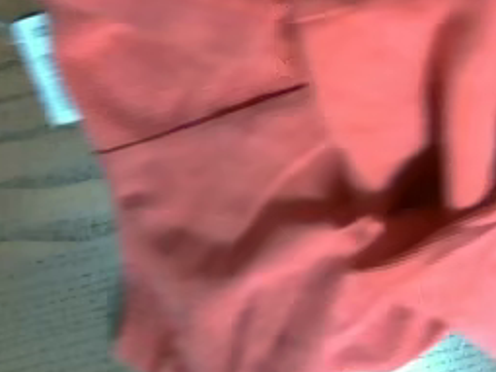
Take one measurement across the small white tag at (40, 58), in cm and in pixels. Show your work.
Actual size ≈ 3.2 cm
Endpoints: (27, 18), (62, 124)
Apparent size = √((62 - 27)² + (124 - 18)²) = 112 px
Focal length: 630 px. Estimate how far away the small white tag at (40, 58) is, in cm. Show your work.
Depth = focal length × actual size / apparent size = 630 × 3.2 / 112 = 18.0 cm
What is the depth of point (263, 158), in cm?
17.8
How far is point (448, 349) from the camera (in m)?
0.23
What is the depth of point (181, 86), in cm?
17.2
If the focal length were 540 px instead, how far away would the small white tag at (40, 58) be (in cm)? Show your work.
Depth = focal length × actual size / apparent size = 540 × 3.2 / 112 = 15.4 cm
